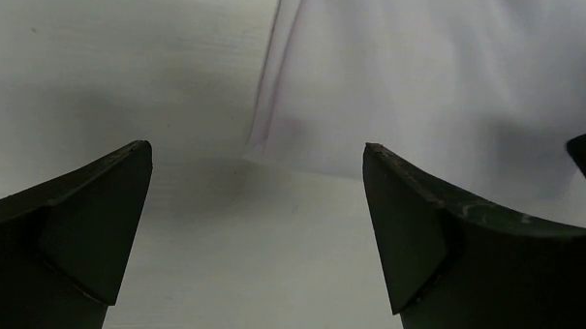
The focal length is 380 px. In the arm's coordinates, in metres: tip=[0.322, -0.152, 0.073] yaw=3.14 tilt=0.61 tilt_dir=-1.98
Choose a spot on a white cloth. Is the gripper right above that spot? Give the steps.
White cloth: pixel (429, 34)
Where the gripper would land: (229, 104)
Gap right in the picture ≈ 0.116 m
Gap up in the picture ≈ 0.034 m
Picture right, in the arm's axes = (cos(yaw), sin(yaw)) = (cos(3.14), sin(3.14)) = (-1.000, 0.002)
Picture up, in the arm's axes = (-sin(yaw), cos(yaw)) = (-0.002, -1.000)
Move = gap right * picture right + gap up * picture up = 0.116 * (-1.000, 0.002) + 0.034 * (-0.002, -1.000) = (-0.116, -0.034) m
Target = tip + move = (0.322, -0.152) + (-0.116, -0.034) = (0.206, -0.186) m
Length of the move = sqrt((-0.116)^2 + (-0.034)^2) = 0.121 m
Lined up (within 0.02 m)? 0.121 >= 0.02, so no
